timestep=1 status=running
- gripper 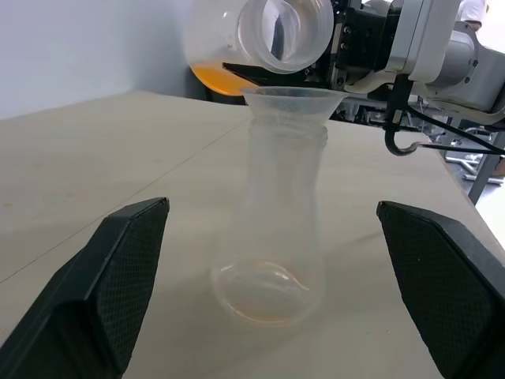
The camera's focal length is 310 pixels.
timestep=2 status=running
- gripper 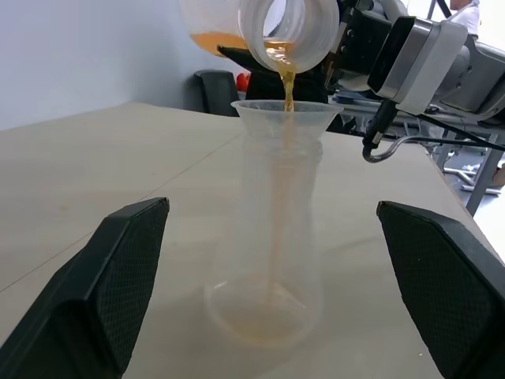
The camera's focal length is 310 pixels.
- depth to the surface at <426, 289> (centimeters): 7.2
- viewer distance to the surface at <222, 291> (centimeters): 25.2
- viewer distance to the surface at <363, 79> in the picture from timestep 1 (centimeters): 21.2
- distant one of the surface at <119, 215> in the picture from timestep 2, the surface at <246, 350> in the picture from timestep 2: surface at <246, 350> in the picture from timestep 2
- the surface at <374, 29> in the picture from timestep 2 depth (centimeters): 18.1
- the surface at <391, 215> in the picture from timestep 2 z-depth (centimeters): 9.4
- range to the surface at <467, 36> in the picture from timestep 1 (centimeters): 23.9
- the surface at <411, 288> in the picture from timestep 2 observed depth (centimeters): 7.9
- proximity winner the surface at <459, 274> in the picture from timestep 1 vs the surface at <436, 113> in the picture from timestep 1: surface at <459, 274> in the picture from timestep 1
